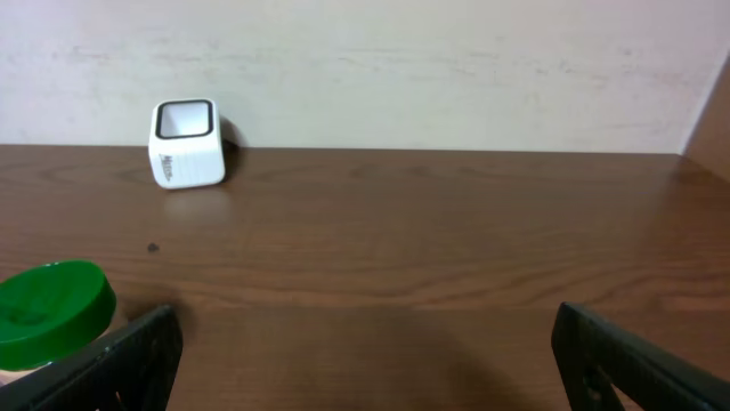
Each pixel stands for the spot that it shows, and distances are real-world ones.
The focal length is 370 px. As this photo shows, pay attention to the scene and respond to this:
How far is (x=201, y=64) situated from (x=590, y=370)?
0.60 m

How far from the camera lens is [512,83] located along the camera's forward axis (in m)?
0.56

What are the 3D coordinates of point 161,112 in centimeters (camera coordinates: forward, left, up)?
(50.0, 27.2, 12.4)

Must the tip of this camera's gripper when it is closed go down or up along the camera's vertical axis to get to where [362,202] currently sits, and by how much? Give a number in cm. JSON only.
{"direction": "up", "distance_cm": 3.7}

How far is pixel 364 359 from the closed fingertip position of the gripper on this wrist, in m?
0.20

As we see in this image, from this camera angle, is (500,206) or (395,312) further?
(500,206)

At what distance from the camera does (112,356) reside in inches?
2.76

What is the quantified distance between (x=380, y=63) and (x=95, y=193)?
0.43 metres

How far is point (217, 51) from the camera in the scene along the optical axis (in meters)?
0.54

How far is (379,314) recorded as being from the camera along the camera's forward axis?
12.20 inches

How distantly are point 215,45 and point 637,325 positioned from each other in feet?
1.96

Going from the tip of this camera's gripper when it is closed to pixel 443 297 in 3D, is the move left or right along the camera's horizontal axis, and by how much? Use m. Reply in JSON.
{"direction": "right", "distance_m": 0.072}

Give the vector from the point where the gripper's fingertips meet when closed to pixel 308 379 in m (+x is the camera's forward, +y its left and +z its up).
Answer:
(0.163, 0.037, -0.088)

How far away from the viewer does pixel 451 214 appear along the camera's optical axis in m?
0.45

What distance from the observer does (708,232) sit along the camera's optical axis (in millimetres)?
422

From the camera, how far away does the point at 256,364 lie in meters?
0.27

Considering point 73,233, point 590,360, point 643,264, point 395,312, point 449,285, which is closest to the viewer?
point 590,360

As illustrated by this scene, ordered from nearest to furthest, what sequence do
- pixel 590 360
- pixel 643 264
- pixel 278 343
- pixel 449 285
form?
pixel 590 360 < pixel 278 343 < pixel 449 285 < pixel 643 264

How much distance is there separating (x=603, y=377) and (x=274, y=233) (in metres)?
0.36

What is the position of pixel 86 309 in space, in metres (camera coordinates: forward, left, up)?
(0.205, 0.154, -0.059)

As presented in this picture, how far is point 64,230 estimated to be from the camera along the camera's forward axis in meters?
0.41

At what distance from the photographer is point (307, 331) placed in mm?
293

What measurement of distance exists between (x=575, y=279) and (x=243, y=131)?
19.89 inches

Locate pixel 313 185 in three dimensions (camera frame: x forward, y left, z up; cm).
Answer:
(50.1, 6.5, 2.5)

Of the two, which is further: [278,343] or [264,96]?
[264,96]

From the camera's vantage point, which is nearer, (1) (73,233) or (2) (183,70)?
(1) (73,233)

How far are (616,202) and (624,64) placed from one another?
225mm
